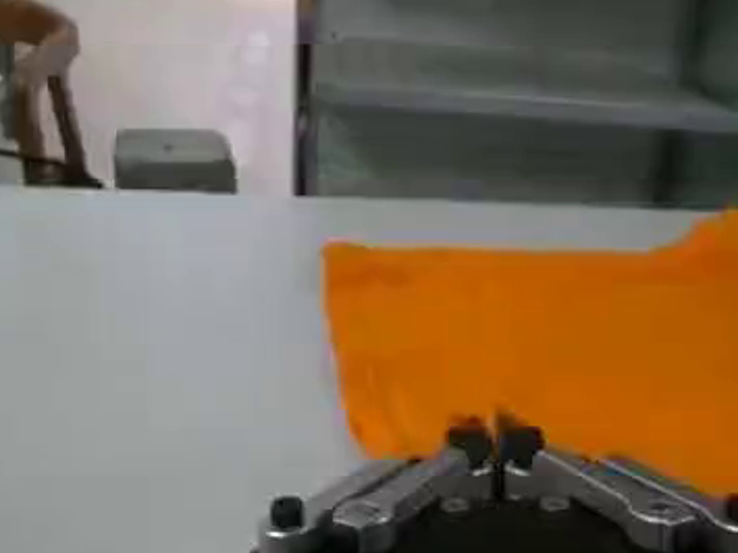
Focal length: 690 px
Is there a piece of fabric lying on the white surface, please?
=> Yes, there is a piece of fabric on the white surface.
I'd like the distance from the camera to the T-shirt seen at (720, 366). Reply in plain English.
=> Its depth is about 41 cm.
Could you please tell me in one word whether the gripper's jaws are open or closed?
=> Closed
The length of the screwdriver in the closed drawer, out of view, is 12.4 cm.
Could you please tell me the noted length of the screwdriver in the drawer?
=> The screwdriver's noted length is 12.4 cm.
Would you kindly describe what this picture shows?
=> A metal gripper is positioned over an orange cloth on a white tabletop, with grey shelving and a grey box-like object in the background.
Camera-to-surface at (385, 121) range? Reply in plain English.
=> Approximately 162 cm.
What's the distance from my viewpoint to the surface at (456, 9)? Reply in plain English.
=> About 153 cm.
